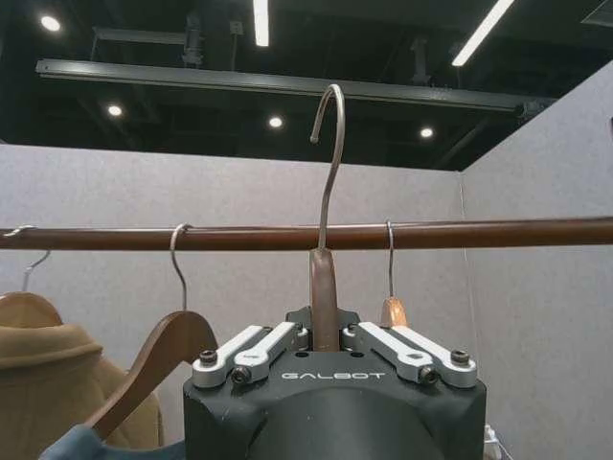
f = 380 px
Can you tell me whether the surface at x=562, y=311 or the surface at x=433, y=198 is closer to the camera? The surface at x=562, y=311.
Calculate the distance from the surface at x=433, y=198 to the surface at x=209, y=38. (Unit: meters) 2.8 metres.
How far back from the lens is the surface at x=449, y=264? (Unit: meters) 2.0 metres.
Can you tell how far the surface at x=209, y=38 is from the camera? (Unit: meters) 3.6 metres.
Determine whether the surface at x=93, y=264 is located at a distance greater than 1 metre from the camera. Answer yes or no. Yes.
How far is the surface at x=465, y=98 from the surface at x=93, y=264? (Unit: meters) 2.9 metres.
